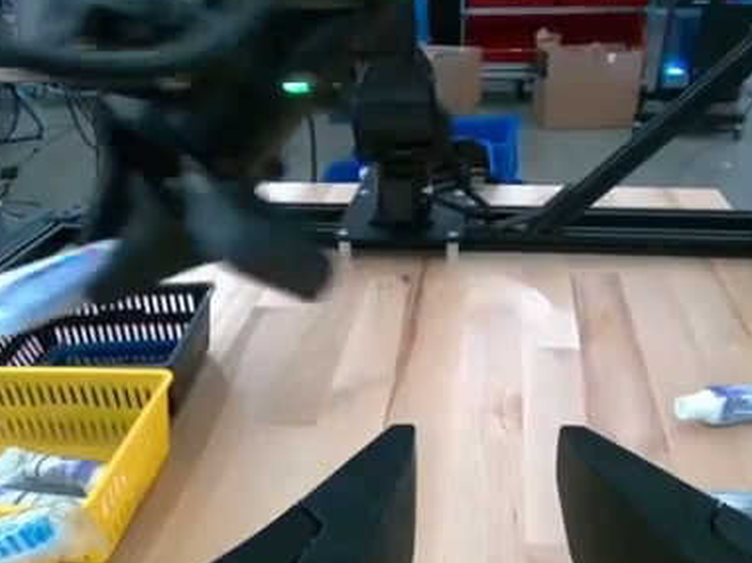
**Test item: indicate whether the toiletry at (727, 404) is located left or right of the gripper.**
Looks like right.

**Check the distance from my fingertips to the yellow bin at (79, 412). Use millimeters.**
Close to 375 mm.

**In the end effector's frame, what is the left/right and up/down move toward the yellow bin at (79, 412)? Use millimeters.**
The gripper should go 235 mm left and 120 mm down.

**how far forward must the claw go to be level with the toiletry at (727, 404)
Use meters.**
0.278 m.

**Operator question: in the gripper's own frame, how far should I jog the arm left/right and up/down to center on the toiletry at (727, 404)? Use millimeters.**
Aligning the claw with the toiletry at (727, 404) in the gripper's frame takes 180 mm right and 119 mm down.

